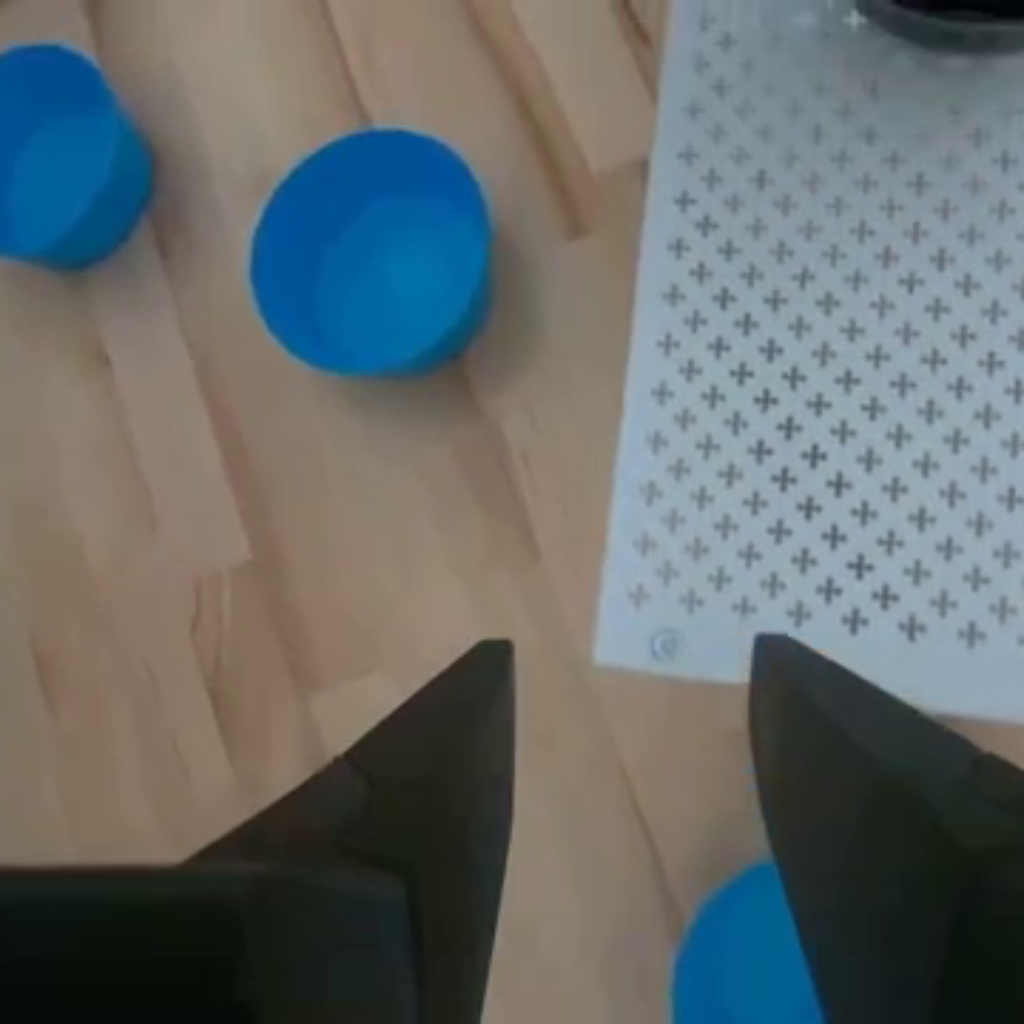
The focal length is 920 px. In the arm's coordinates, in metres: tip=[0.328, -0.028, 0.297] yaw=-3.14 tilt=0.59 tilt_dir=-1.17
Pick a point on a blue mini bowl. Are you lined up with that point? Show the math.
Blue mini bowl: at (740, 965)
Spot straight below the gripper: (753, 679)
Gap right in the picture: about -0.008 m
Gap up in the picture: about -0.117 m
Picture right, in the arm's axes = (cos(yaw), sin(yaw)) = (cos(-3.14), sin(-3.14)) = (-1.000, -0.002)
Picture up, in the arm's axes = (-sin(yaw), cos(yaw)) = (0.002, -1.000)
Move = gap right * picture right + gap up * picture up = -0.008 * (-1.000, -0.002) + (-0.117) * (0.002, -1.000) = (0.008, 0.117) m
Goal = tip + move = (0.328, -0.028) + (0.008, 0.117) = (0.336, 0.089) m
Length of the move = sqrt(0.008^2 + 0.117^2) = 0.117 m
Lined up (within 0.02 m)? 0.117 >= 0.02, so no
